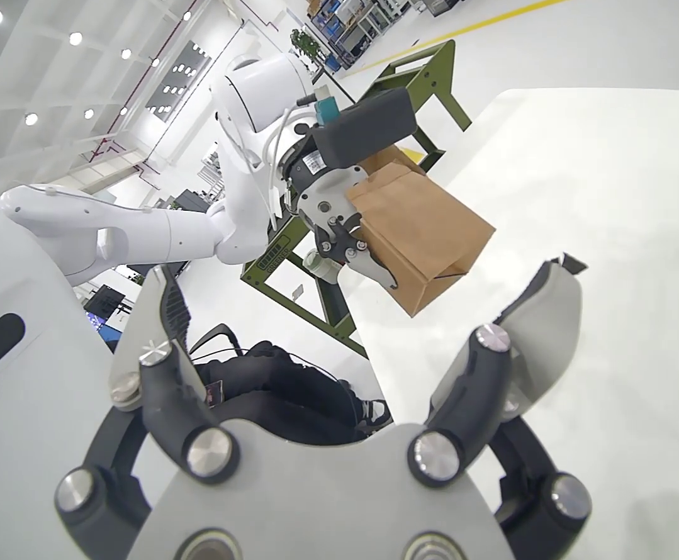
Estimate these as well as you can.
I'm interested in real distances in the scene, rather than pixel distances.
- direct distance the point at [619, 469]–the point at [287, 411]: 81.0 centimeters
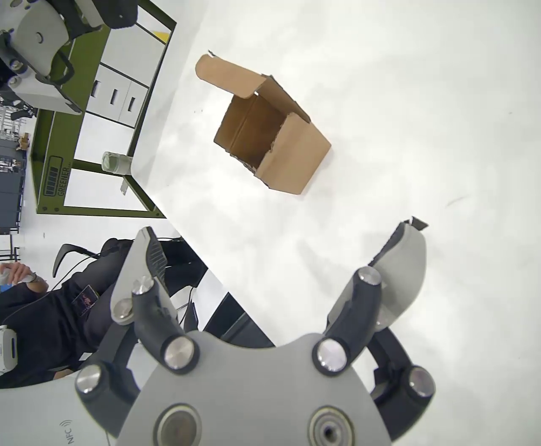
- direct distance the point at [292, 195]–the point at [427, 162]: 16.7 centimeters
